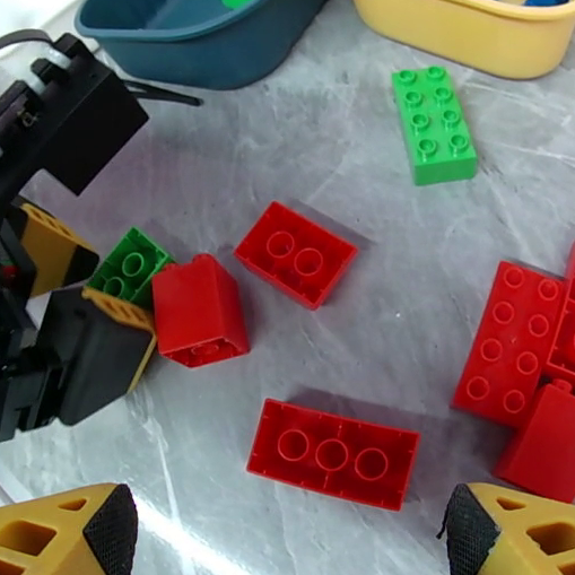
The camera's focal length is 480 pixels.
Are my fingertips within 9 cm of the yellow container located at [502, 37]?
No.
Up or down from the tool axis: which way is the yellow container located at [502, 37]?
up
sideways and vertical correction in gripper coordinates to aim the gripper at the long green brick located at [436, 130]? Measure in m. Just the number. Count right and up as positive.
(0.072, 0.048)
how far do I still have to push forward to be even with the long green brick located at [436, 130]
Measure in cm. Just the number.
16.9
